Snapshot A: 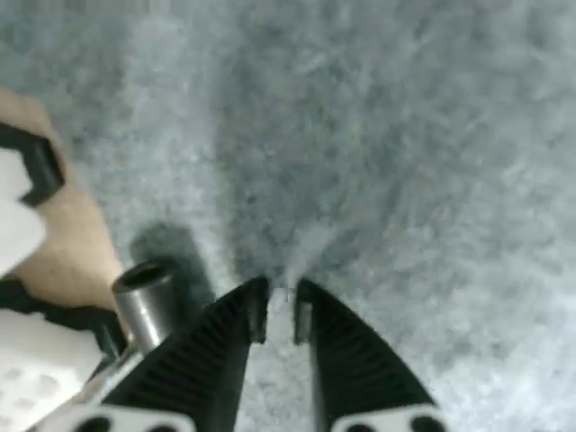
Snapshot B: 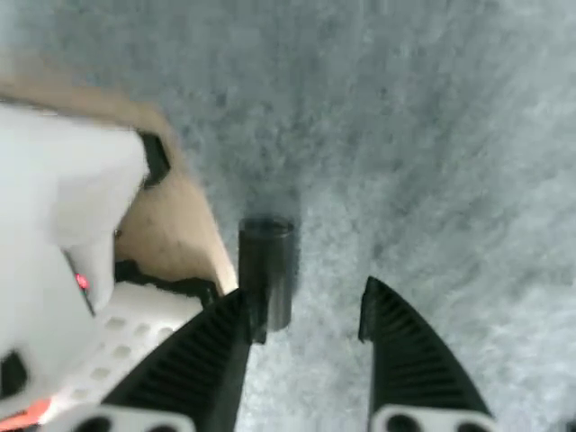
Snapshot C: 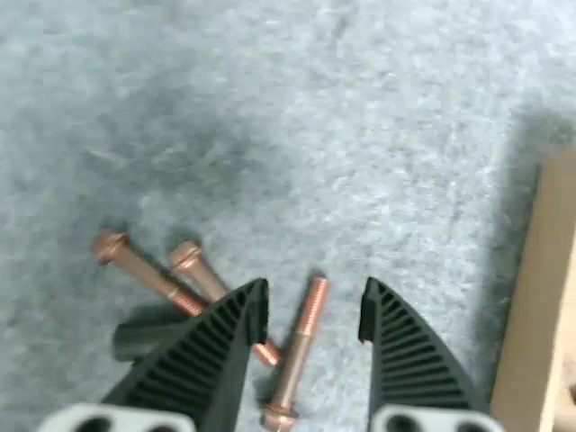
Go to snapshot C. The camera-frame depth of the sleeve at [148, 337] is 18.4 centimeters.
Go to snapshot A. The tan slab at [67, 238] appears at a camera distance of 13.6 centimeters.
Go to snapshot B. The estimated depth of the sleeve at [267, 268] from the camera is 12.7 centimeters.
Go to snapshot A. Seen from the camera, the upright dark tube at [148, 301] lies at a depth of 12.4 centimeters.
